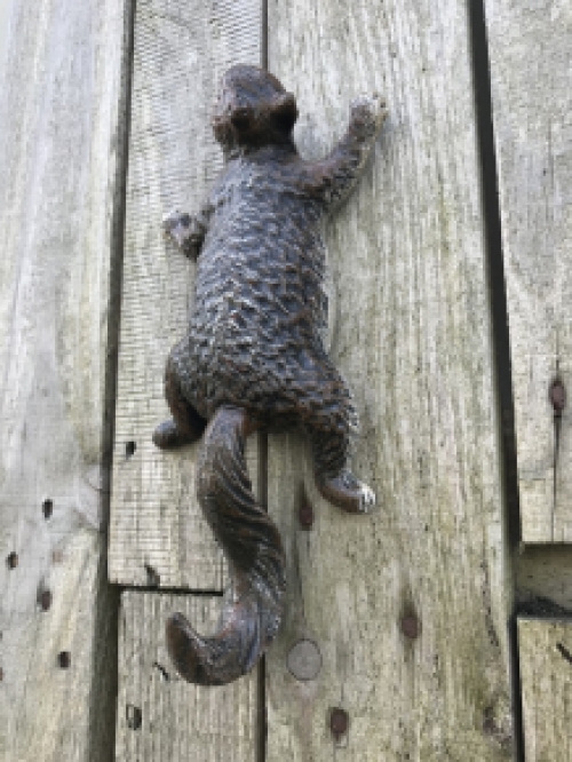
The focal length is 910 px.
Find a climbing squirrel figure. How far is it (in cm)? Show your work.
Position in the image: (259, 349)
Edge pixels: (231, 679), (277, 84)
Size in pixels = sqrt((277 - 231)^2 + (679 - 84)^2) = 597 px
Physical size: about 30.0 cm
Depth = focal length * physical size / size in pixels = 910 * 30.0 / 597 = 45.7 cm
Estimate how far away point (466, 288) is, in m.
0.468
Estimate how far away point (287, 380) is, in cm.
45.0
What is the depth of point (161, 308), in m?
0.547
